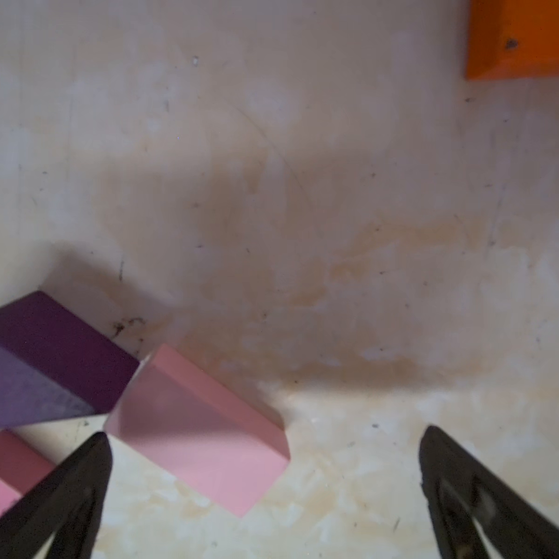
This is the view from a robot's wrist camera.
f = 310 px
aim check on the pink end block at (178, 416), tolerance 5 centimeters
yes
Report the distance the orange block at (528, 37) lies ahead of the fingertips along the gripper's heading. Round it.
5 centimeters
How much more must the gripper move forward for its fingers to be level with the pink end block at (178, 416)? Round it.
1 centimeter
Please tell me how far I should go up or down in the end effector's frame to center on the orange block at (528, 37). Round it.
11 centimeters up
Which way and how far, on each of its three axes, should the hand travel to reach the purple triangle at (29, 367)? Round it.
6 centimeters left; 3 centimeters up; 0 centimeters forward
